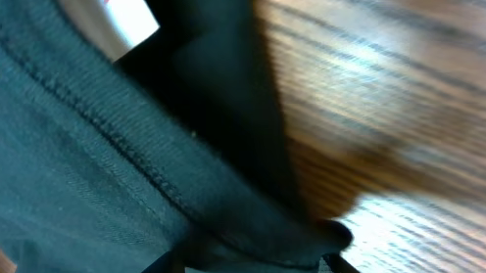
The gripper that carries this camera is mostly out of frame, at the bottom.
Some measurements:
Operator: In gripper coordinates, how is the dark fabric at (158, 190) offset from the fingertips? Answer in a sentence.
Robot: To land the fingertips on the dark fabric at (158, 190), translate the gripper 3.1 cm left, 1.4 cm up and 2.2 cm forward.
